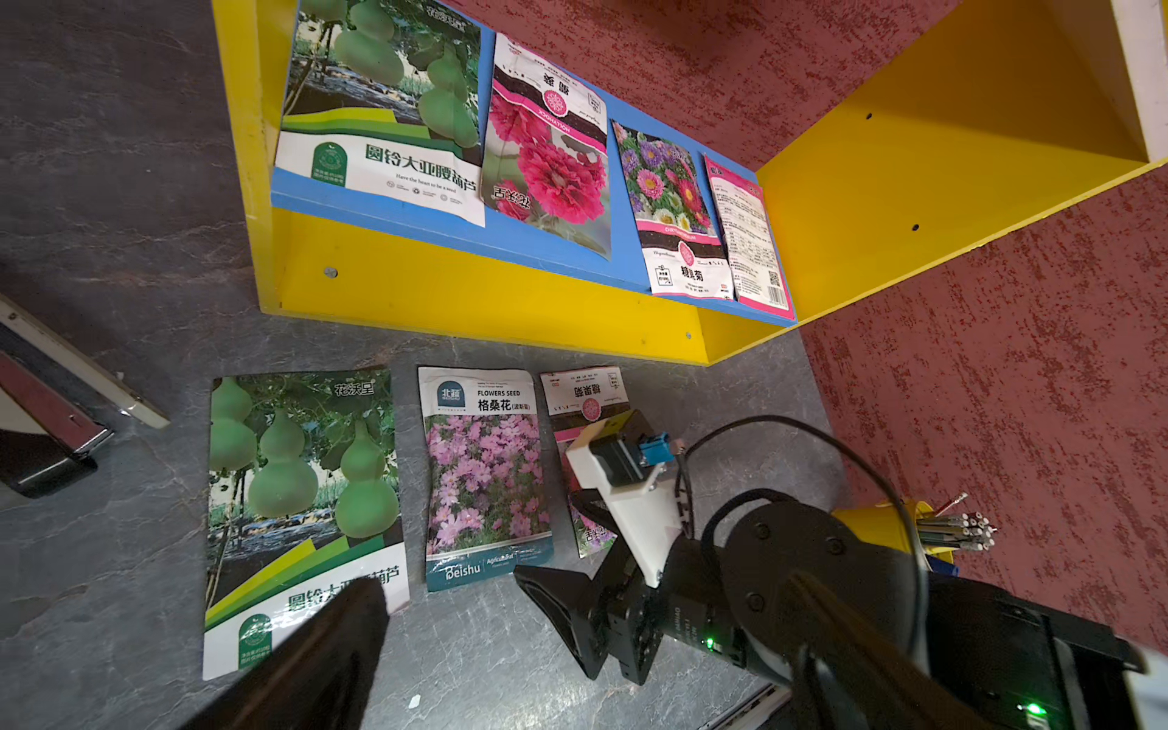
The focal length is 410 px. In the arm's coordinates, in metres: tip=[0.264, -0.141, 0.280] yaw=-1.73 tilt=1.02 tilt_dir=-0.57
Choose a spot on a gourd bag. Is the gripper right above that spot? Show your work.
Gourd bag: pixel (302, 500)
Where the gripper would land: (384, 573)
Offset right in the image ≈ -0.062 m
Offset up in the image ≈ 0.045 m
Image right, in the arm's axes = (cos(yaw), sin(yaw)) = (cos(-1.73), sin(-1.73)) = (-0.159, -0.987)
Image up, in the arm's axes = (-sin(yaw), cos(yaw)) = (0.987, -0.159)
Move = offset right × image right + offset up × image up = -0.062 × (-0.159, -0.987) + 0.045 × (0.987, -0.159) = (0.054, 0.054) m
New position = tip + move = (0.264, -0.141) + (0.054, 0.054) = (0.318, -0.087) m
Distance to move = √(0.054² + 0.054²) = 0.076 m
Lined up (within 0.02 m)? 0.076 ≥ 0.02, so no
